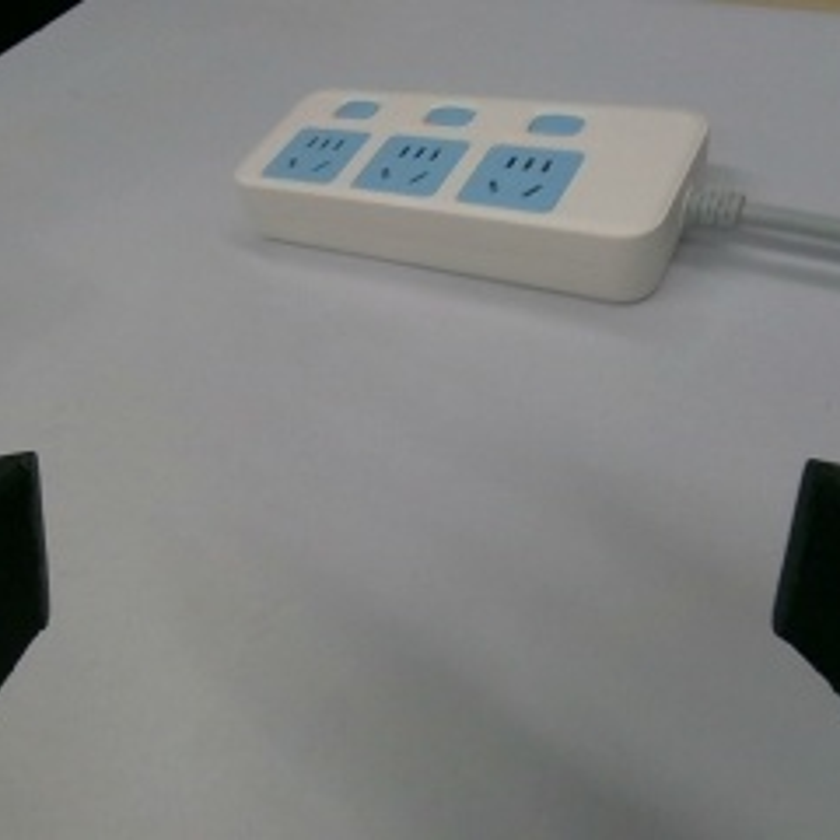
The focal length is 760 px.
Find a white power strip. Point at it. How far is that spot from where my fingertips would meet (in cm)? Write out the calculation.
Where the fingertips would meet: at (391, 464), depth ≈ 11.2 cm
White power strip: at (516, 190), depth ≈ 25.2 cm
Forward = object depth - fingertip depth = 25.2 - 11.2 = 14.0 cm
Right of the fingertips ≈ 5.2 cm
Down from the fingertips ≈ -8.2 cm
Total distance = sqrt(forward^2 + right^2 + down^2) = sqrt(14.0^2 + 5.2^2 + (-8.2)^2) = 17.0 cm
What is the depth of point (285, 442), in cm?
25.0
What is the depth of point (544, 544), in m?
0.204
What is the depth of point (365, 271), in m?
0.291
